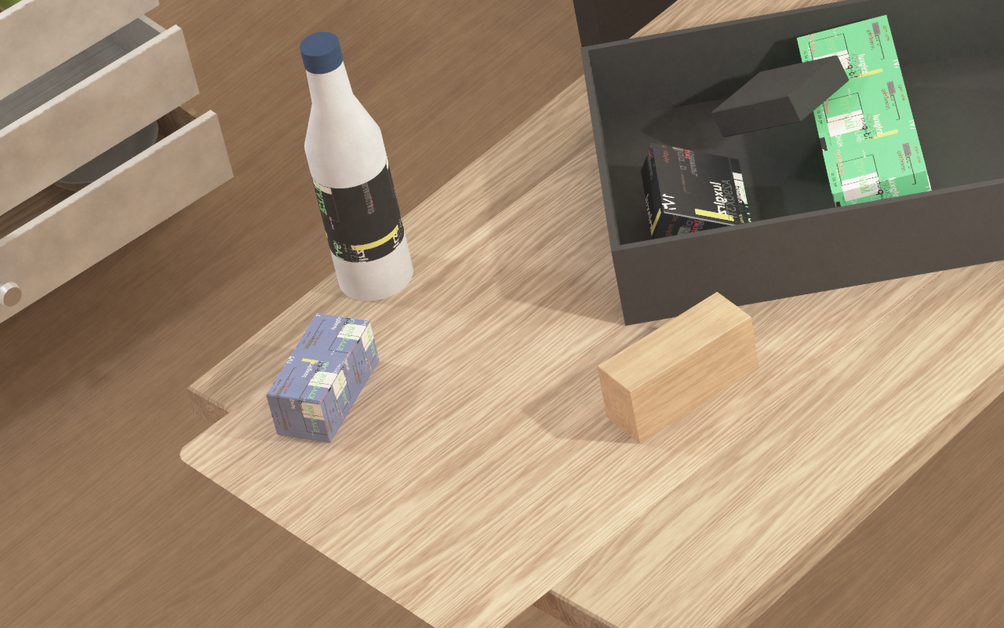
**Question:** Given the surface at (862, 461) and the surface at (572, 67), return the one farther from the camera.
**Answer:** the surface at (572, 67)

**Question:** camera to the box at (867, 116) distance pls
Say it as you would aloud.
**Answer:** two hundred ninety centimetres

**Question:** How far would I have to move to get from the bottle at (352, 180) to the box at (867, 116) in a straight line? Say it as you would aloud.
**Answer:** forty centimetres

